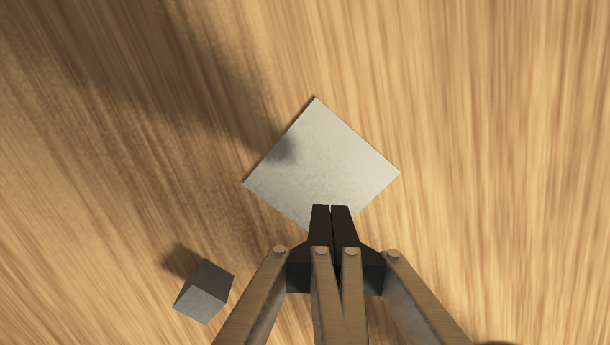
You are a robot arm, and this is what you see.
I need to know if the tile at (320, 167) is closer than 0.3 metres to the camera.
Yep
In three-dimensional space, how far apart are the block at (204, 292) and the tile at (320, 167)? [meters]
0.106
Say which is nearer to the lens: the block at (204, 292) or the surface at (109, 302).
block at (204, 292)
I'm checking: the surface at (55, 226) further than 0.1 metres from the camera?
Yep
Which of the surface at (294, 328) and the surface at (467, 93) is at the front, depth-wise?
surface at (467, 93)
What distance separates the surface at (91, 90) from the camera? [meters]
0.160
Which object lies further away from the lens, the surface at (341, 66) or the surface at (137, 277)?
surface at (137, 277)
